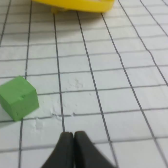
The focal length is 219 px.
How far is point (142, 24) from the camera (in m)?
0.383
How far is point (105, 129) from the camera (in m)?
0.231
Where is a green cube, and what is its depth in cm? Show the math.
Position in the image: (17, 98)
Edges: (6, 82), (29, 113)
Apparent span = √((29 - 6)² + (113 - 82)²) = 39 px
True span ≈ 4.3 cm
Depth = focal length · true span / apparent span = 219 · 4.3 / 39 = 24.1 cm
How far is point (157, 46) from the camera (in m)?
0.334
